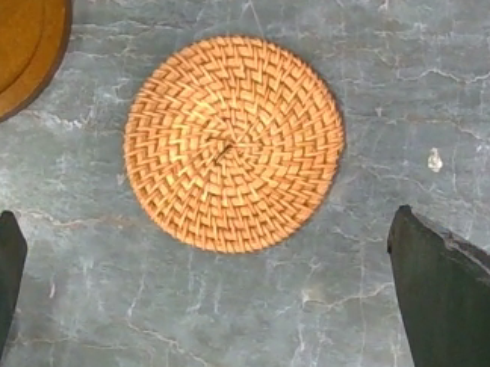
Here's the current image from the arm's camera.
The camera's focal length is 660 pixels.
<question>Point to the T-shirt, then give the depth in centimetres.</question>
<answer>not visible</answer>
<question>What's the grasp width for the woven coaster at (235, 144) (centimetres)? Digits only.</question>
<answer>9.7</answer>
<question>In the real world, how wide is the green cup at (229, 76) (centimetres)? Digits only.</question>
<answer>no green cup in this image</answer>
